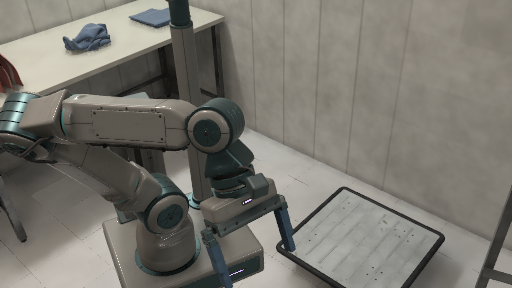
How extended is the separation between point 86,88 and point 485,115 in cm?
251.0

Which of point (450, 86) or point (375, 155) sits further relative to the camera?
point (375, 155)

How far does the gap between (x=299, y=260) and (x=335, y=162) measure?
928mm

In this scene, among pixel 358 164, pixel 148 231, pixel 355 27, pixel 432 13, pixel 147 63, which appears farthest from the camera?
pixel 147 63

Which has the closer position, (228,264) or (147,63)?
(228,264)

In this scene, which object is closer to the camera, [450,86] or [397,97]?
[450,86]

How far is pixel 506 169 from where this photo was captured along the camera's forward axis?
7.345 feet

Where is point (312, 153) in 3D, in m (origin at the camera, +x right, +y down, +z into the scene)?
(0.366, 0.062, 3.093)

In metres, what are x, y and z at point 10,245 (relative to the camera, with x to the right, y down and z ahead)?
(-1.318, 0.545, 2.562)

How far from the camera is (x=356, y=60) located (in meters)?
2.53

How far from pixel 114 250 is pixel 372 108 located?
177.1cm

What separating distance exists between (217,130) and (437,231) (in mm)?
1988

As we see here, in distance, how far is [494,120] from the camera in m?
2.17

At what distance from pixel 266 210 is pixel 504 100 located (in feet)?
5.83

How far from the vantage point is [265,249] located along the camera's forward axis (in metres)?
2.48

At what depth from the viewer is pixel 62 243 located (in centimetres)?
256.2

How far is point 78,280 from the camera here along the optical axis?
2.35m

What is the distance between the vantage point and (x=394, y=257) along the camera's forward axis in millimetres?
2223

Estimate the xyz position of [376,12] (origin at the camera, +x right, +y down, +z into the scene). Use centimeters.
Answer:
(58.7, -64.0, 232.5)

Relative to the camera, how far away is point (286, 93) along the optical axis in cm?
300.4

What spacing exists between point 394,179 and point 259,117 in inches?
40.44

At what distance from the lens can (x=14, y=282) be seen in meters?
2.36

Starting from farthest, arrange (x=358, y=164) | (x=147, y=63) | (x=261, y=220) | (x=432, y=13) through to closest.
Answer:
(x=147, y=63) → (x=358, y=164) → (x=261, y=220) → (x=432, y=13)
